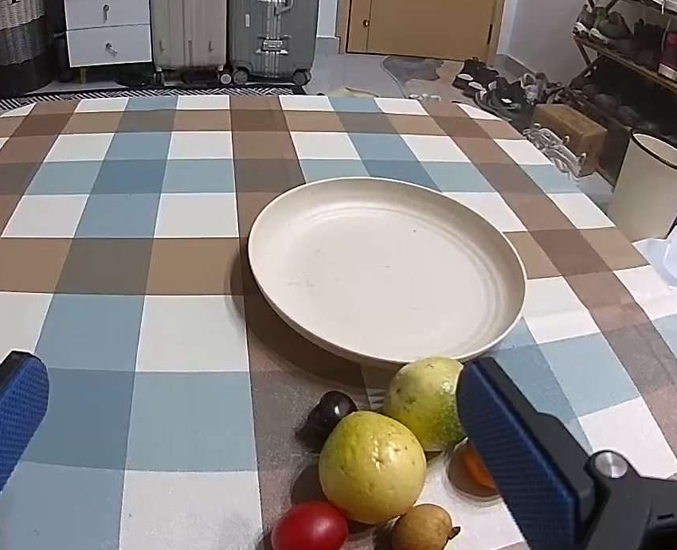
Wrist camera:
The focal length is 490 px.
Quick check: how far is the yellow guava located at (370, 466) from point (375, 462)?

3 mm.

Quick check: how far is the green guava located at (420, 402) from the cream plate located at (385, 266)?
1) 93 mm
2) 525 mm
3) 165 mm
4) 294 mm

3) 165 mm

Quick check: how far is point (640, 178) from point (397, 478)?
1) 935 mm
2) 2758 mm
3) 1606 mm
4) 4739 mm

3) 1606 mm

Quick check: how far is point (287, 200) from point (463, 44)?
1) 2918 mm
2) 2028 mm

1) 2918 mm

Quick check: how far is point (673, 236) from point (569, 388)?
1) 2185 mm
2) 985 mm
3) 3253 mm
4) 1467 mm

4) 1467 mm

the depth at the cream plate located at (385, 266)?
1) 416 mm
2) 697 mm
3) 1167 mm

1) 416 mm

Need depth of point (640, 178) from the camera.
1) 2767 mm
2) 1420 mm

2) 1420 mm

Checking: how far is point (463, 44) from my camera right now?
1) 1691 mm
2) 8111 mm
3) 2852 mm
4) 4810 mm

3) 2852 mm

